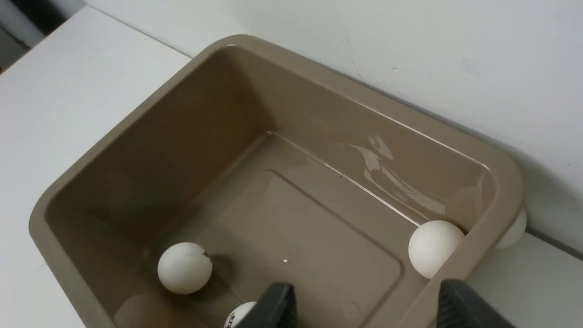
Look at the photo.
Query: Before the grasp: does the white table tennis ball at (184, 264) fit within a 70 mm grip aperture?
A) Yes
B) No
Result: A)
Query: Compute the depth of the taupe-brown bin in camera coordinates.
A) 245 mm
B) 439 mm
Result: B)
Query: How far is the white table tennis ball at (184, 264) from where the picture was taken?
A) 545 mm
B) 357 mm
Result: B)
